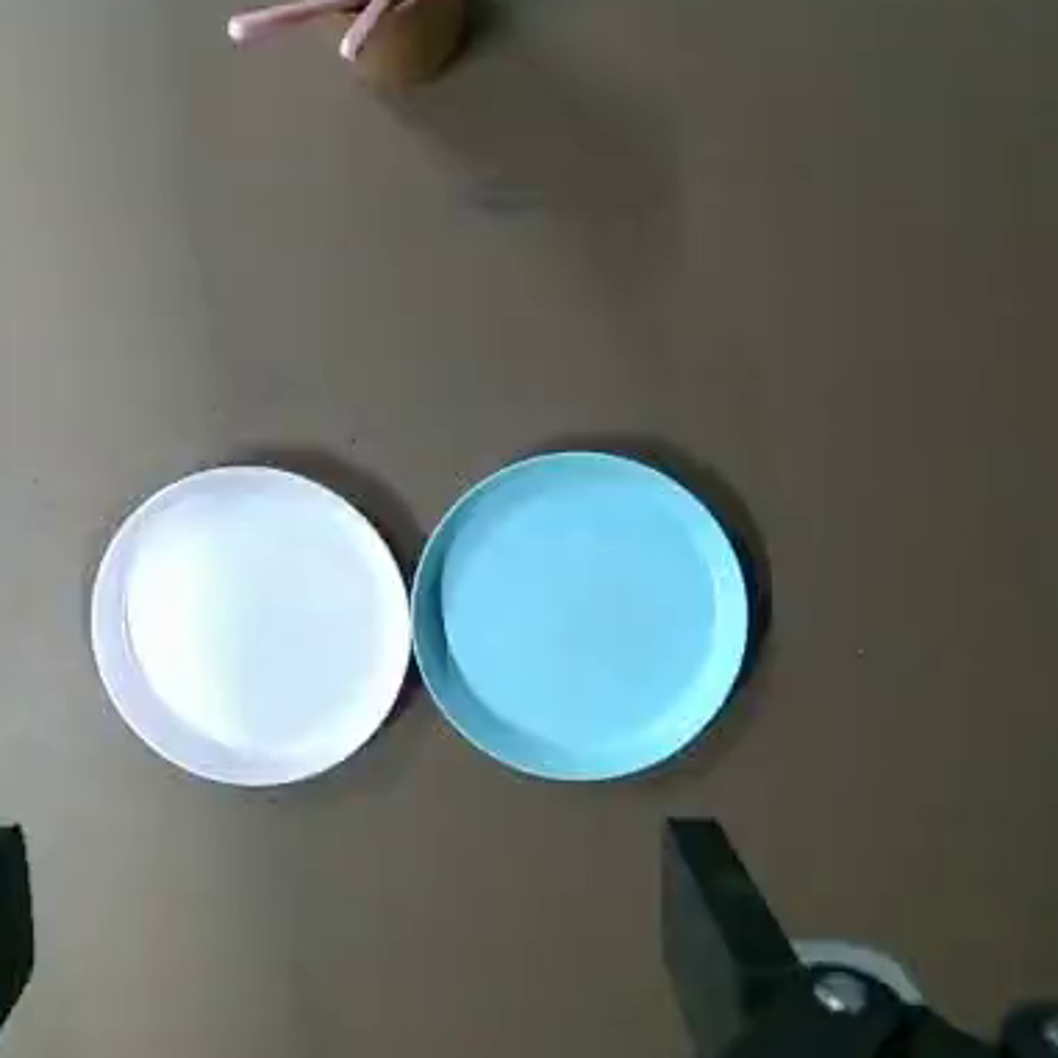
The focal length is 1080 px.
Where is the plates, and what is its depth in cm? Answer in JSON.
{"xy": [251, 623], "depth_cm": 62.1}
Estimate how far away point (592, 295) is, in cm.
59.0
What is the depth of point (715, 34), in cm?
57.1
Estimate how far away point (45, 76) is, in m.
0.609
